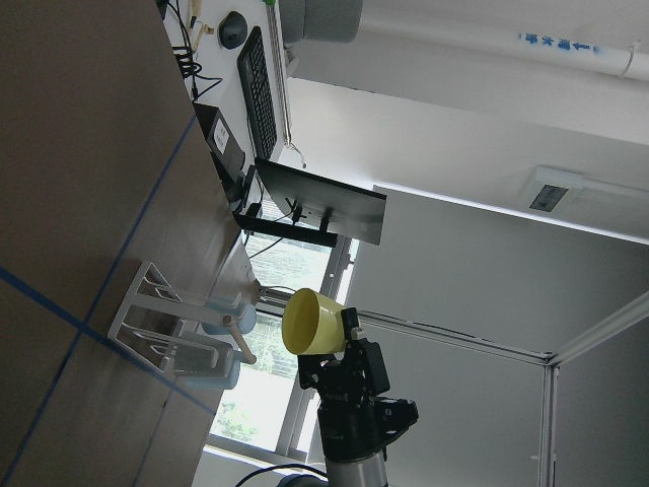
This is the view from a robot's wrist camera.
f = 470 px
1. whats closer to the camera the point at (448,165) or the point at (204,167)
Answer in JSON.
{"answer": "point at (204,167)"}
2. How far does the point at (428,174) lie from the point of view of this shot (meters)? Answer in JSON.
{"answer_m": 2.77}
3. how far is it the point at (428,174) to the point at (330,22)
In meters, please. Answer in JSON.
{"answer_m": 1.07}
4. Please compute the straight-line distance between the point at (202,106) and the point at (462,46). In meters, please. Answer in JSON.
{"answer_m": 1.77}
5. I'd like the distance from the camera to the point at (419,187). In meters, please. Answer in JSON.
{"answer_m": 2.91}
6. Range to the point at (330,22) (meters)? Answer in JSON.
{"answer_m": 2.08}
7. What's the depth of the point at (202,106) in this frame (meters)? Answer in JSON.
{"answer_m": 0.99}
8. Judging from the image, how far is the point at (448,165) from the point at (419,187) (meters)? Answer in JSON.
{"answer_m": 0.30}
